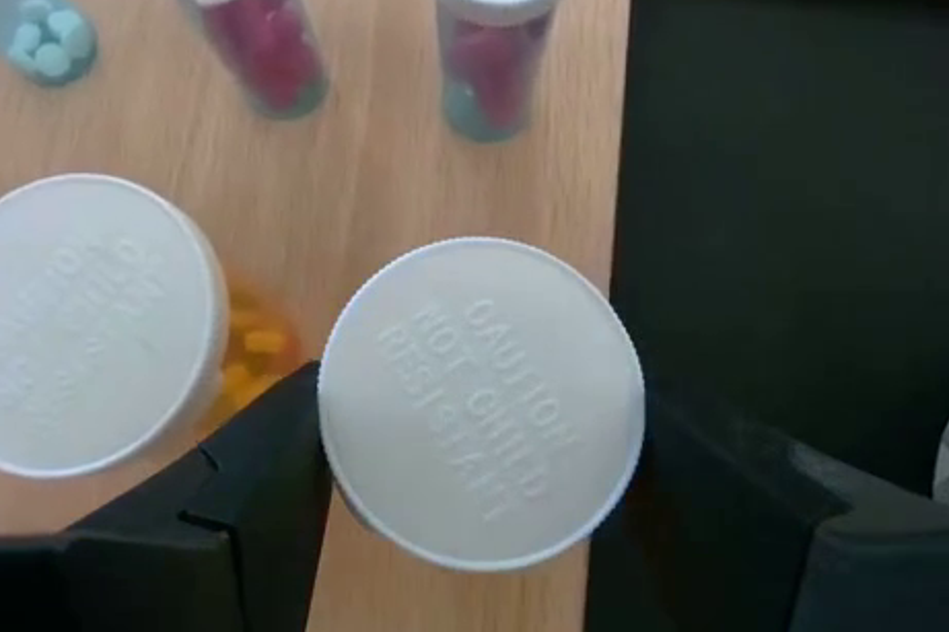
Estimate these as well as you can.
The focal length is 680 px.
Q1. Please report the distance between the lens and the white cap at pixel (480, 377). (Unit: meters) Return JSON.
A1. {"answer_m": 0.089}

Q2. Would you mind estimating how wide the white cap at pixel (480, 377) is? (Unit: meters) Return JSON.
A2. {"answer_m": 0.044}

